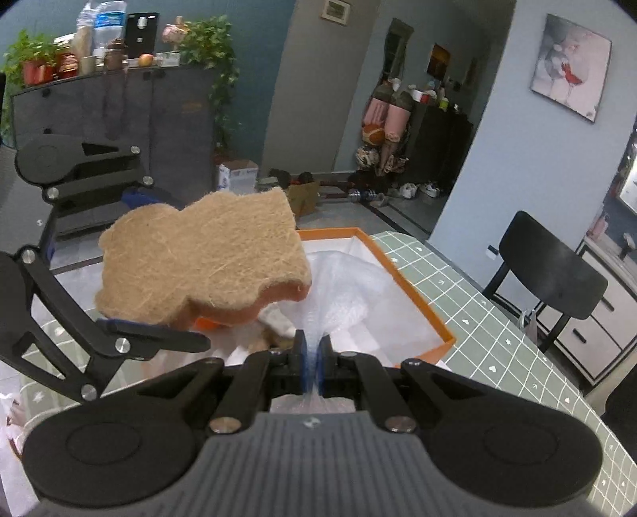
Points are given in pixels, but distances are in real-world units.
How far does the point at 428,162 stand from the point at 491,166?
1.37 meters

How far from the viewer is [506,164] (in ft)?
4.65

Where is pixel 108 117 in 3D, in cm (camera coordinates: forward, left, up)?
(104.7, 100.1, 73.8)

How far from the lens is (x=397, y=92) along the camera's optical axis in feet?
7.64

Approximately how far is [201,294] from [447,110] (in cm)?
321.0

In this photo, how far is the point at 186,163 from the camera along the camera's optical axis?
1.49 m

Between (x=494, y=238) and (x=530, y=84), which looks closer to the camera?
(x=530, y=84)

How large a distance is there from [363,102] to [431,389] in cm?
268.1

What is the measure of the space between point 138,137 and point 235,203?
1500 mm

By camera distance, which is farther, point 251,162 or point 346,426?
point 251,162

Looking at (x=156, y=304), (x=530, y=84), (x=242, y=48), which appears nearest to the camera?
(x=156, y=304)

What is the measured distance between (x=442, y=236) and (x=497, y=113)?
93.9 centimetres

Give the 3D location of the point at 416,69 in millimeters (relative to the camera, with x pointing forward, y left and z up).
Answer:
(2277, -976, 1933)

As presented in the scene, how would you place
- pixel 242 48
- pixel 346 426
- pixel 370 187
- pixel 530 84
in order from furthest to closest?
1. pixel 370 187
2. pixel 242 48
3. pixel 530 84
4. pixel 346 426

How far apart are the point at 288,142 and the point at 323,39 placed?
859 mm

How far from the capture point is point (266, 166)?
2150 mm

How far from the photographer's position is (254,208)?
0.534 ft

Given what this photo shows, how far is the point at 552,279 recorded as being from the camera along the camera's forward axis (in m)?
0.68

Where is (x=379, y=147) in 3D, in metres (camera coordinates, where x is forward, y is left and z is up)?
(2.509, -0.584, 1.115)

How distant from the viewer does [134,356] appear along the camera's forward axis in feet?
0.35

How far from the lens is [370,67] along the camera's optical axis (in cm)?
205.0

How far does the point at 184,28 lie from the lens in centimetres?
105.4
